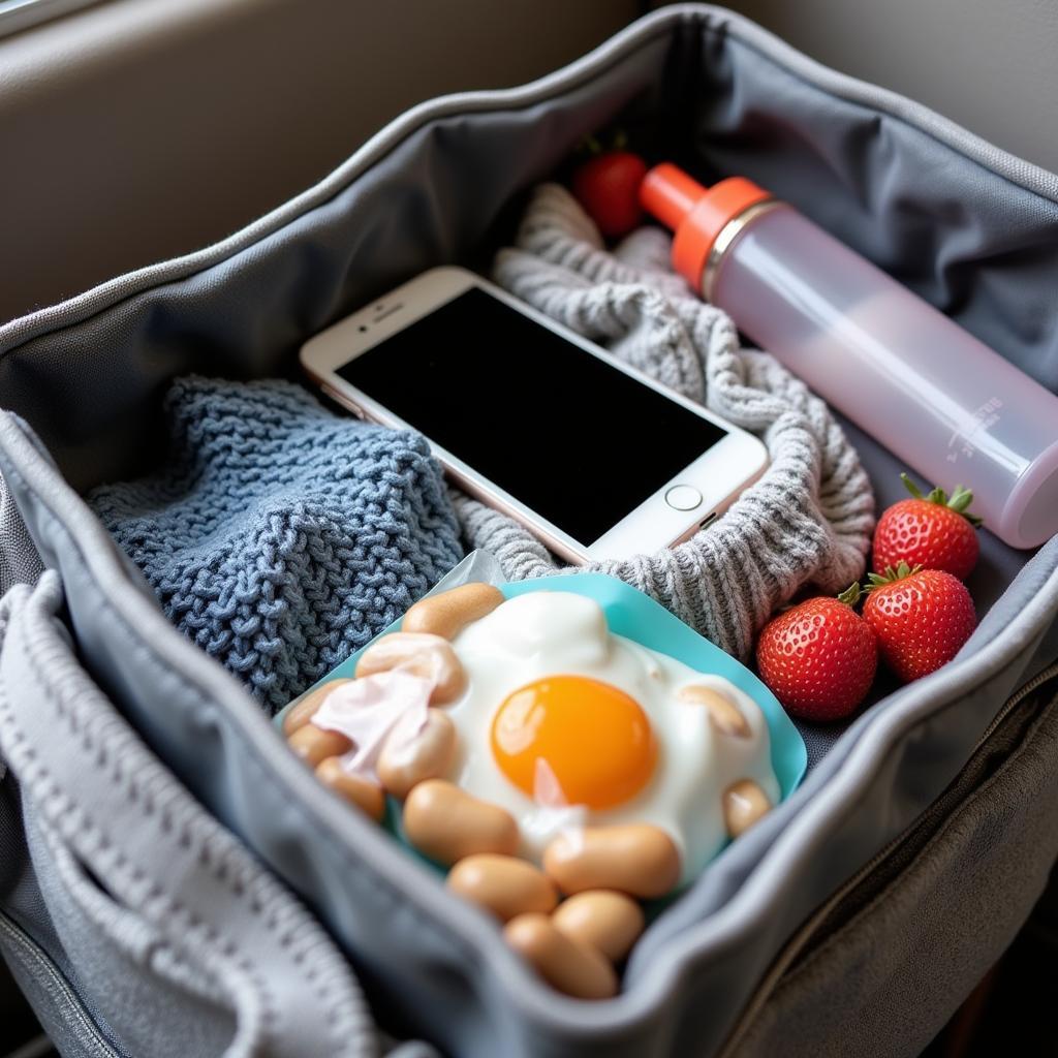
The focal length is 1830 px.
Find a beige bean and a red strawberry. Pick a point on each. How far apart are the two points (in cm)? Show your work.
Beige bean: at (615, 860), depth ~ 46.6 cm
Red strawberry: at (819, 657), depth ~ 55.2 cm
Offset across the image ~ 8.0 cm
Depth offset = 55.2 - 46.6 = 8.6 cm
Distance = sqrt(offset across the image**2 + depth offset**2) = sqrt(8.0**2 + 8.6**2) = 11.7 cm
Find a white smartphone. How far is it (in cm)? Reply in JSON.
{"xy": [535, 416], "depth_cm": 61.6}
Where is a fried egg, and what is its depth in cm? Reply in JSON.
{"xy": [595, 728], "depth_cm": 48.3}
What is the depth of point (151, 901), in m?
0.453
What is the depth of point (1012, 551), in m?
0.612
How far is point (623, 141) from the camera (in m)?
0.697
